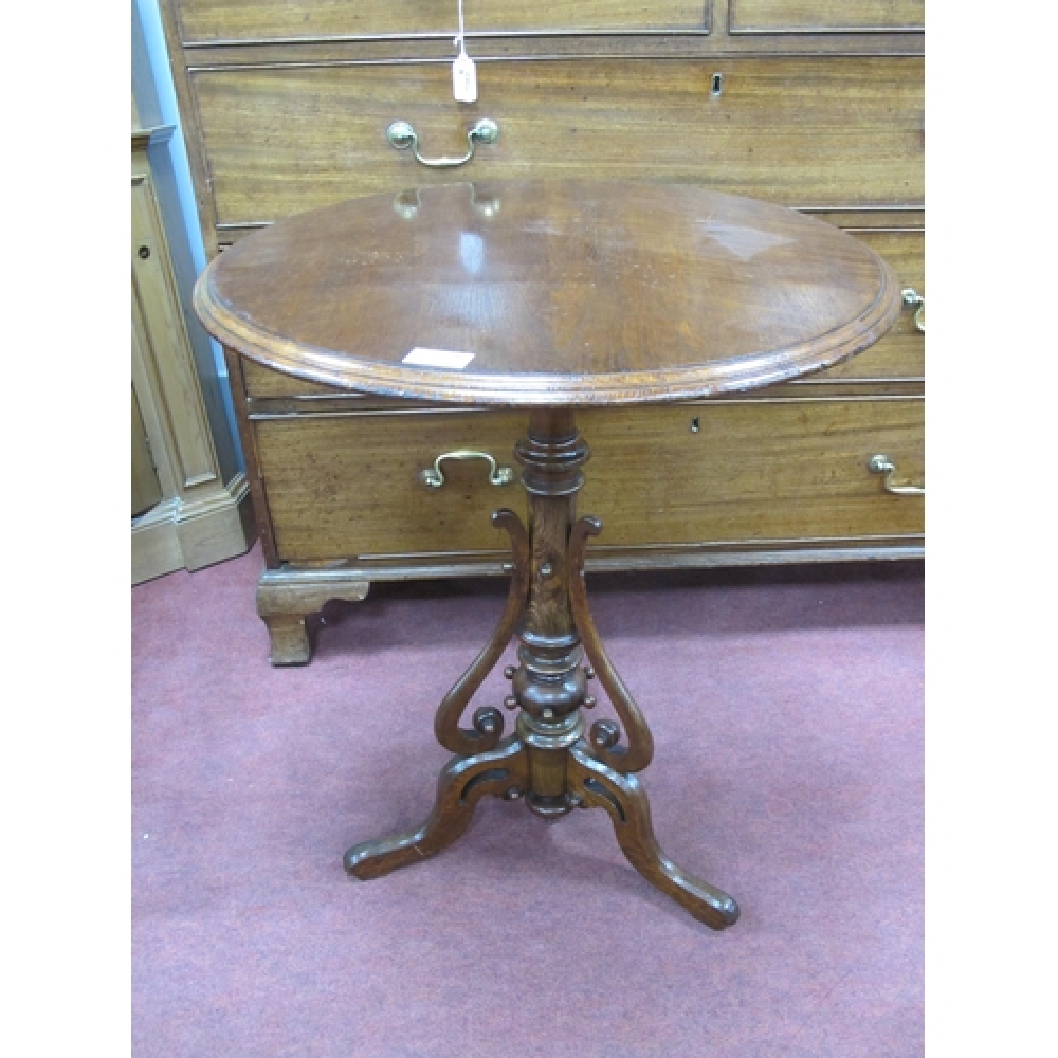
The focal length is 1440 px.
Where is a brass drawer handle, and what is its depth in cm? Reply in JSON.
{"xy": [411, 142], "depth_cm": 163.2}
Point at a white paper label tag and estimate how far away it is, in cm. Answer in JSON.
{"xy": [436, 358], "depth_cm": 116.0}
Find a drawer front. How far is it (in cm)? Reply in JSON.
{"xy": [568, 128], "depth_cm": 164.2}
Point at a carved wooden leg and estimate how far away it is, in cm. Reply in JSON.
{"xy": [642, 836], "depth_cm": 153.8}
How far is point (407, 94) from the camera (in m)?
1.612
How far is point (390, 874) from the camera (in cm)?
160.4
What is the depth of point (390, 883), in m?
1.594
